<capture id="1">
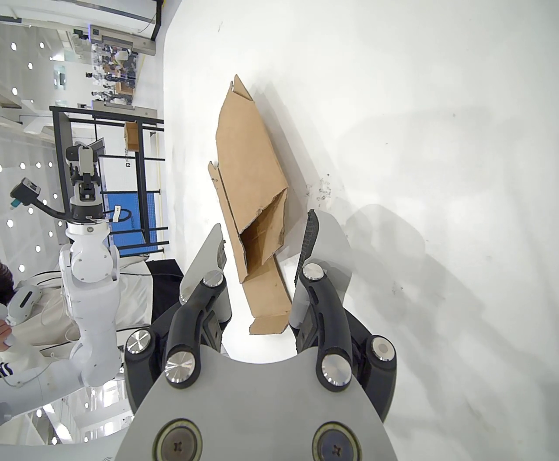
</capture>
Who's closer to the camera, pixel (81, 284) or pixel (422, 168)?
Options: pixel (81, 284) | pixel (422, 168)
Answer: pixel (422, 168)
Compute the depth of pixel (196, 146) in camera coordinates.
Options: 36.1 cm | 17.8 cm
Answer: 36.1 cm
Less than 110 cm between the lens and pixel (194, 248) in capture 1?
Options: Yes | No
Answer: Yes
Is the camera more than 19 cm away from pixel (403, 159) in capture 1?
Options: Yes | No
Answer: No
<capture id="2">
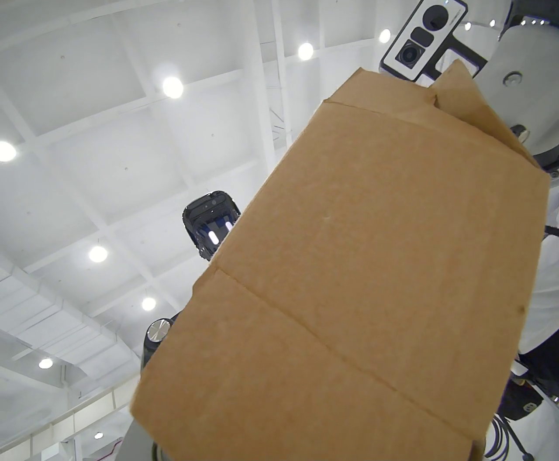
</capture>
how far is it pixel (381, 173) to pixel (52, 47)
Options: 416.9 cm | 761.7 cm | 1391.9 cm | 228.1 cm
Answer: 416.9 cm
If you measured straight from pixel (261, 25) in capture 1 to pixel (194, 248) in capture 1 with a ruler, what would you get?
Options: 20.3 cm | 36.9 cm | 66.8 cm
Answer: 36.9 cm
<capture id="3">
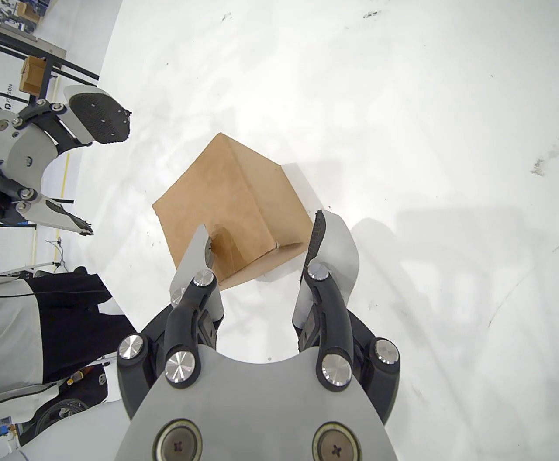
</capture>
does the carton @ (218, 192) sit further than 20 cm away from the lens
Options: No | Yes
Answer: No
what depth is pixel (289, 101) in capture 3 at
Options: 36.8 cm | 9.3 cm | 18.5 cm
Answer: 18.5 cm
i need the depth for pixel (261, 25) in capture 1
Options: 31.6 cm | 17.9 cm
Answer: 17.9 cm
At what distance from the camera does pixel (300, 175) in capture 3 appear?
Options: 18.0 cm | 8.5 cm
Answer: 18.0 cm
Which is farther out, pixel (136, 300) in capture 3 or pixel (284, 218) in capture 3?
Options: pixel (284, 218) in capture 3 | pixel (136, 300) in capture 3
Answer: pixel (136, 300) in capture 3
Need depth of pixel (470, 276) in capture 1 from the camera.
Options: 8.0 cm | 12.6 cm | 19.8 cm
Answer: 8.0 cm
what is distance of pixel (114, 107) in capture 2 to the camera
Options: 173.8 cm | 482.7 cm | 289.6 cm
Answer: 289.6 cm
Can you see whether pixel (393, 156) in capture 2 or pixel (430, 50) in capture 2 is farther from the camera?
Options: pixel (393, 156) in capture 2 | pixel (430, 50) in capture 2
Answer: pixel (430, 50) in capture 2
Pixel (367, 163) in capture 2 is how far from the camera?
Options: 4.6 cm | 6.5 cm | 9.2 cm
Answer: 6.5 cm
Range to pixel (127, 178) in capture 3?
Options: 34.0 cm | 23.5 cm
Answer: 34.0 cm
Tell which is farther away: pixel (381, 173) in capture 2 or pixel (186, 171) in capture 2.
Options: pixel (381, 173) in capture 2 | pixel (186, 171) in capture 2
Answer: pixel (186, 171) in capture 2
